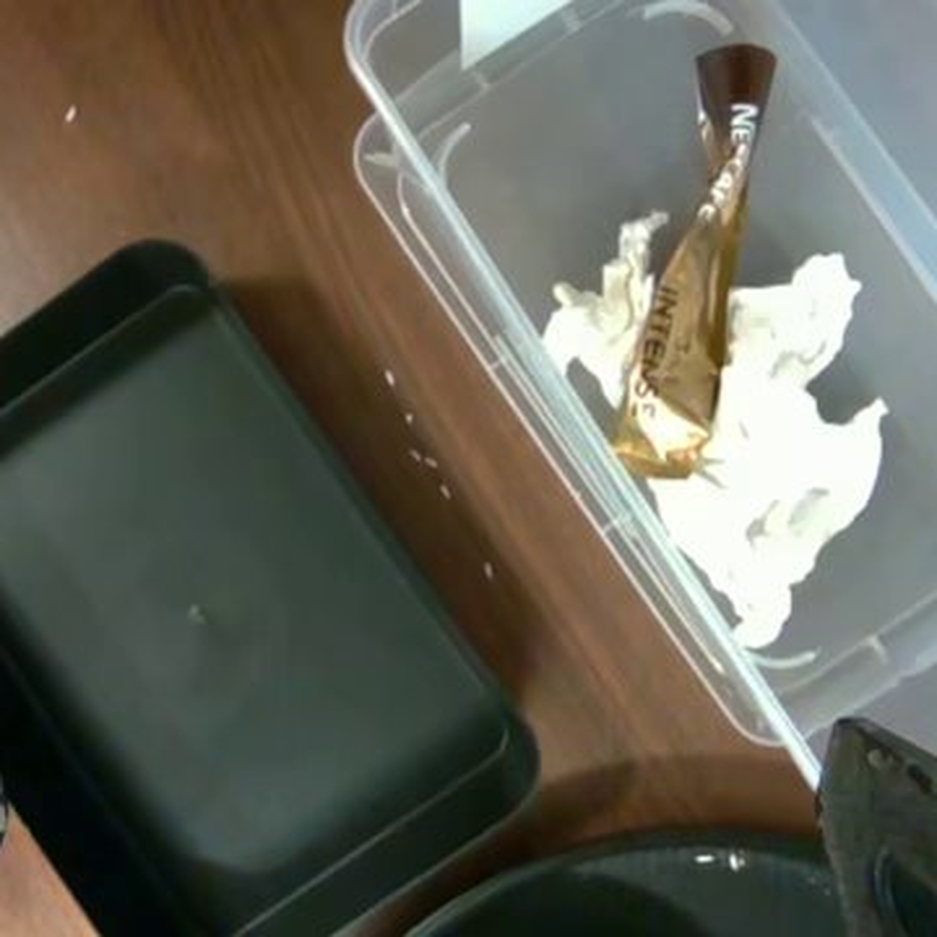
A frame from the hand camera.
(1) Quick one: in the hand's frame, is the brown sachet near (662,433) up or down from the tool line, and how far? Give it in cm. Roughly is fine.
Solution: Go 6 cm down.
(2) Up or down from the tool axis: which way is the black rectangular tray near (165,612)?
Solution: It's down in the gripper's frame.
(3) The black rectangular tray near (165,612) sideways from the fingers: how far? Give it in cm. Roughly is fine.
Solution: 11 cm left, roughly.
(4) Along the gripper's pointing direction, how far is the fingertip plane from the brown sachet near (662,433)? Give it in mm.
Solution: It's 236 mm.
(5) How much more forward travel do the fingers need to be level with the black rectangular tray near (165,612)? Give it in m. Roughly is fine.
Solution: About 0.23 m, forward only.
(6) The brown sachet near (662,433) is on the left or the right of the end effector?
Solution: Right!
